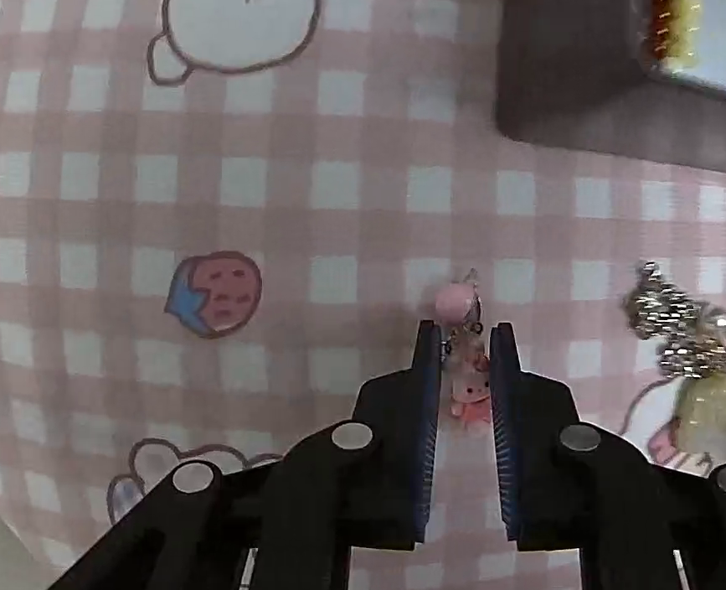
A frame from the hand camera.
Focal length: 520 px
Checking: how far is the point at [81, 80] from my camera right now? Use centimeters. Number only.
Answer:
11.9
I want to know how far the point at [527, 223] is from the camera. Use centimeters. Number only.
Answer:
13.4
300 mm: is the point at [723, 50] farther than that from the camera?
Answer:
no
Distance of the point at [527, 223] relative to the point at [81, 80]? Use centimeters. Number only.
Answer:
13.1
